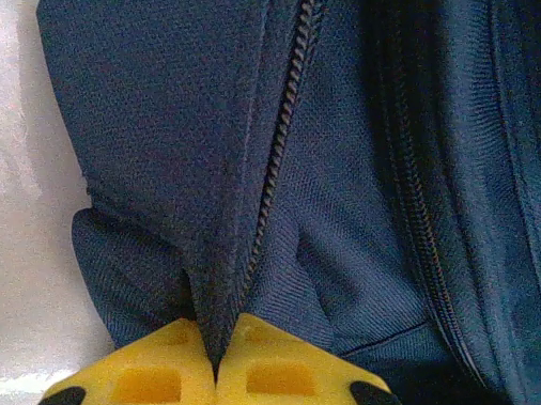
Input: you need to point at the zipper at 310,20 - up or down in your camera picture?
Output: up
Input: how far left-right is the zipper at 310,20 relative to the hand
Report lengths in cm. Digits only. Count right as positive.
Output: +1.5
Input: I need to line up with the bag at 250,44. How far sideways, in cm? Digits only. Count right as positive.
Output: +0.5
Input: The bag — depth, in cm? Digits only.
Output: 6.8
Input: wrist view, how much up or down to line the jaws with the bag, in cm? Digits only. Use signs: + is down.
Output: -6.3
